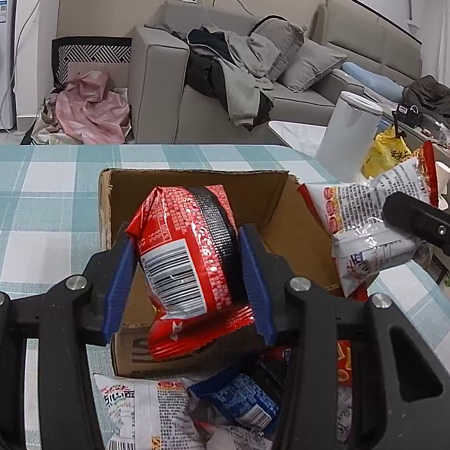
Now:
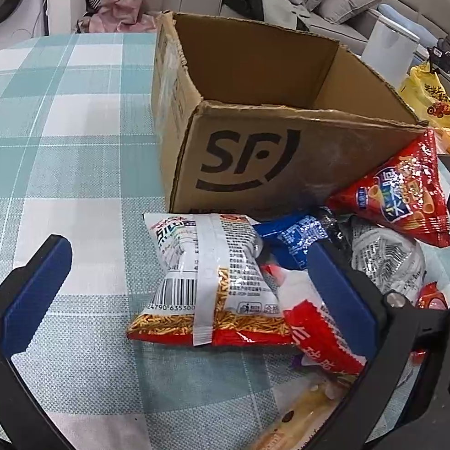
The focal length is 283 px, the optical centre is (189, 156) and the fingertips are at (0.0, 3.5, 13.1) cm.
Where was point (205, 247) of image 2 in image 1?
[140, 421]
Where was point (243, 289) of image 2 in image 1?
[173, 449]
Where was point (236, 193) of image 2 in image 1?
[171, 363]
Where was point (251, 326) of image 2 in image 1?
out of view
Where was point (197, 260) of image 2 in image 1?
[134, 431]
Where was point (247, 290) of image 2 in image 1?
[177, 449]
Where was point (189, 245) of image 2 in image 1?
[127, 419]
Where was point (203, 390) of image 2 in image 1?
out of view
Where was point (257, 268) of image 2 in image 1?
[189, 427]
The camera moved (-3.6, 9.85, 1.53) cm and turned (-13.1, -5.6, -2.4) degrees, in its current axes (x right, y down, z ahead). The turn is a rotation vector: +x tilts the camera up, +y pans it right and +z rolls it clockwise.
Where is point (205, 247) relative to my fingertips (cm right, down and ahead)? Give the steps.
Same point in image 1: (140, 421)
Lens distortion: too large to triangulate
Estimated depth ≈ 15.7 cm
Right of the camera ≈ 0.9 cm
Down from the camera ≈ 5.2 cm
From the fingertips = (right, down, depth) - fingertips = (0.9, 5.2, 15.7) - (0.0, 3.5, 13.1) = (0.9, 1.7, 2.6) cm
Between the fingers? no
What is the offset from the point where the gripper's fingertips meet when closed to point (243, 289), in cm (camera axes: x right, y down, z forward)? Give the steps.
Same point in image 1: (173, 449)
Lens distortion: too large to triangulate
Estimated depth ≈ 14.3 cm
Right of the camera ≈ 3.0 cm
Down from the camera ≈ 7.4 cm
From the fingertips = (right, down, depth) - fingertips = (3.0, 7.4, 14.3) - (0.0, 3.5, 13.1) = (3.0, 3.9, 1.2) cm
Between the fingers? no
